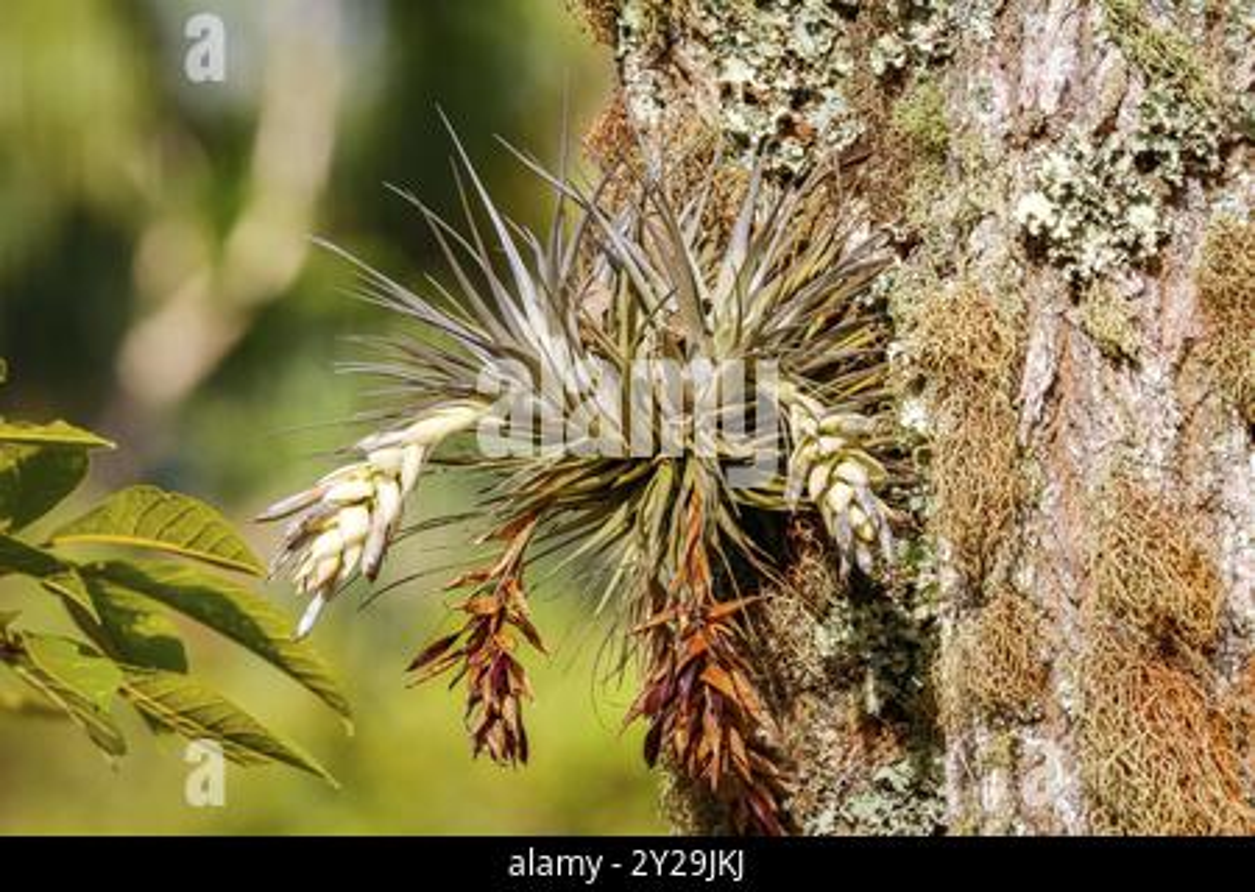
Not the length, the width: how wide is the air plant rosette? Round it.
0.2 m.
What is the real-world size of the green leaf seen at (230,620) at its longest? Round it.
0.1 m.
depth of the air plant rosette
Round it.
1.2 m.
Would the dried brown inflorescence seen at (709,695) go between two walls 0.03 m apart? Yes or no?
No.
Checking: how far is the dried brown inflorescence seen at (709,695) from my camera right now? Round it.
1.2 m.
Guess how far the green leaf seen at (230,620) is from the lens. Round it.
1.1 m.
